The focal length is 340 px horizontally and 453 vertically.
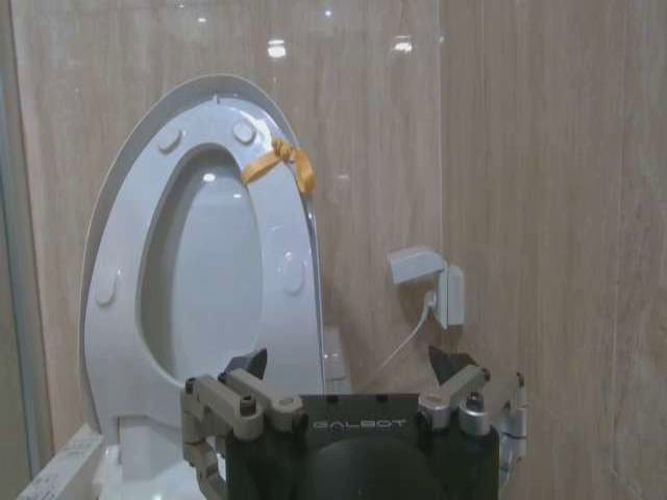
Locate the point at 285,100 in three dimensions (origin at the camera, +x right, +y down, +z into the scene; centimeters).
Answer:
(-12.5, -27.8, 81.3)

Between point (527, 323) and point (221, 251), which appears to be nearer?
point (527, 323)

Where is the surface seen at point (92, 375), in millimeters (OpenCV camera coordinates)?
(-382, 143, 521)

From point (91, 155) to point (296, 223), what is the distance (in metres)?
0.66

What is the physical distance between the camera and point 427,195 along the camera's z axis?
0.79 metres

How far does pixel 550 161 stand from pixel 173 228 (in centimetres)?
56.5

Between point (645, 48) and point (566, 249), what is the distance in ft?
0.51

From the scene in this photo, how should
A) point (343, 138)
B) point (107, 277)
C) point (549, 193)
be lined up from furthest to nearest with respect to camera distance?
point (343, 138)
point (107, 277)
point (549, 193)

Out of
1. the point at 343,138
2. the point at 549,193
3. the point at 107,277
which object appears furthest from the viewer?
the point at 343,138

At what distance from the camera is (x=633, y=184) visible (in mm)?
283

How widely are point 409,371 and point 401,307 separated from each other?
0.362ft

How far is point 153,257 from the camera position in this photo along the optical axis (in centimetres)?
55.4

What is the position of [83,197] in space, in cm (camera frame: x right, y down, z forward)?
(-62.6, -10.5, 82.7)

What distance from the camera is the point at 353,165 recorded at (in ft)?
2.64

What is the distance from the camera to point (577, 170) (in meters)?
0.35

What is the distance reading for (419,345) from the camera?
0.78 metres

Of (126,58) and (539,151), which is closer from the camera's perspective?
(539,151)

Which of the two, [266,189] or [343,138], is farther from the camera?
[343,138]

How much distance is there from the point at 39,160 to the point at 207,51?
470 mm

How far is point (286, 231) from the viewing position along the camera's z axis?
50.0 cm

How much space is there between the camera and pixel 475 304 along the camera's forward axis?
2.062 feet

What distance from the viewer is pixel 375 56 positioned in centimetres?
80.2

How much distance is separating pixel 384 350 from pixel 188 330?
0.44m
